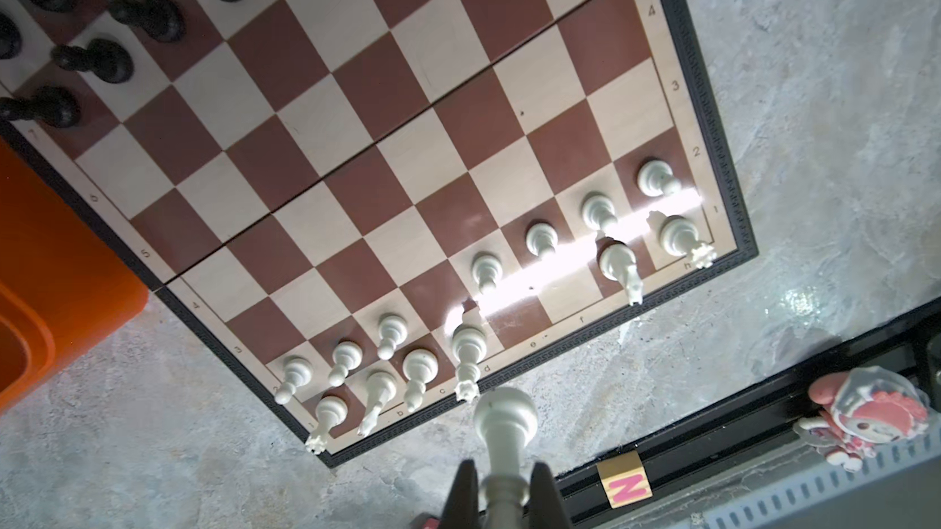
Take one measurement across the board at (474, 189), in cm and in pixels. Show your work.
Physical size ≈ 32.6 cm
Endpoints: (57, 189), (738, 189)
Size in pixels = 738 − 57 = 681 px
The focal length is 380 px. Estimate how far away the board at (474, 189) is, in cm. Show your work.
Distance = focal length × physical size / size in pixels = 380 × 32.6 / 681 = 18.2 cm
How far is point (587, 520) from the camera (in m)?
0.293
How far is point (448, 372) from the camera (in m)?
0.223
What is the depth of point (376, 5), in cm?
15.6
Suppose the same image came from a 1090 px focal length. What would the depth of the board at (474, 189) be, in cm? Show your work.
Distance = focal length × physical size / size in pixels = 1090 × 32.6 / 681 = 52.2 cm
